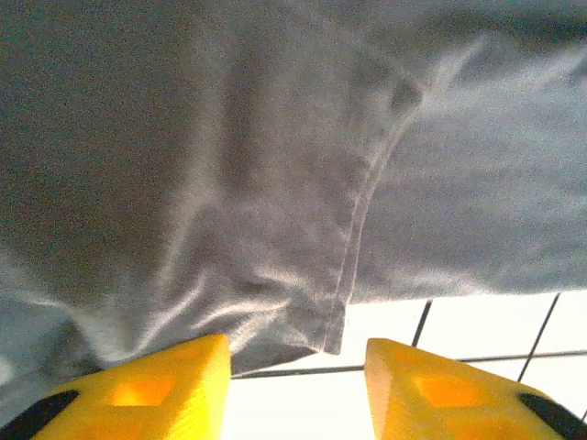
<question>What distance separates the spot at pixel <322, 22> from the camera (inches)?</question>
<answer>4.7 in</answer>
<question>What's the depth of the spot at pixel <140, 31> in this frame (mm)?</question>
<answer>104 mm</answer>
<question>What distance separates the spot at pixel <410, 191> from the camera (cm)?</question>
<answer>15.2 cm</answer>
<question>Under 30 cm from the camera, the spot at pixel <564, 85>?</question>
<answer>yes</answer>
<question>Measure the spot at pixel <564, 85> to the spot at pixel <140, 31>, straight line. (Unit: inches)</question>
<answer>7.0 in</answer>
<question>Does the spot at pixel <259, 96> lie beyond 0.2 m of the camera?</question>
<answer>no</answer>
